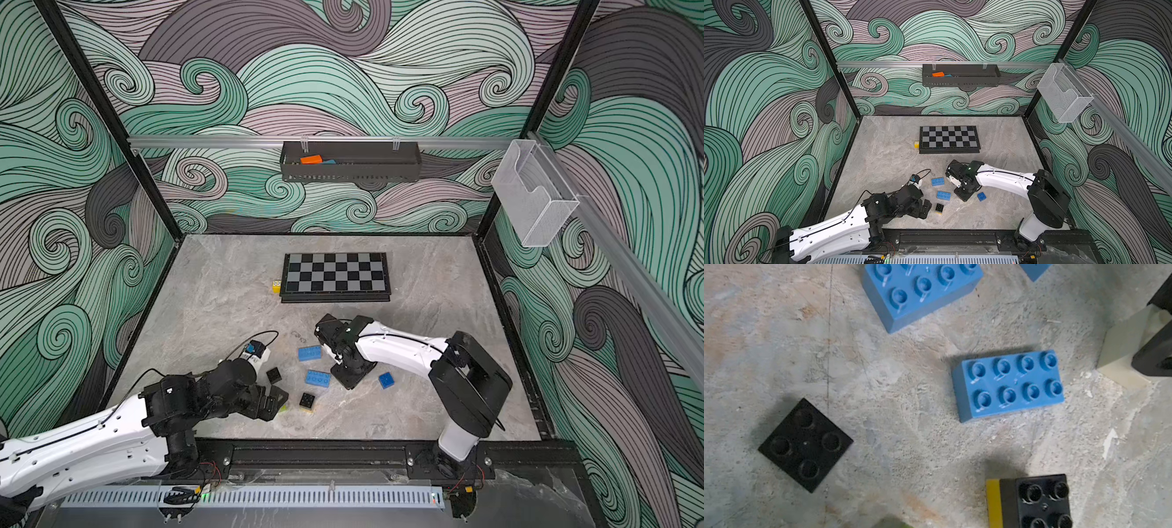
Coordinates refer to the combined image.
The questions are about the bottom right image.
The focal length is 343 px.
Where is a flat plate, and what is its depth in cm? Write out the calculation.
Pixel: (806, 445)
Endpoints: (780, 423), (832, 468)
Size in pixels = √((832 - 780)² + (468 - 423)²) = 69 px
Actual size ≈ 3.2 cm
Depth = focal length × actual size / size in pixels = 343 × 3.2 / 69 = 15.9 cm
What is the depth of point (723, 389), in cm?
17.6
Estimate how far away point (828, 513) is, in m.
0.184
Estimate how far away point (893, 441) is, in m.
0.199
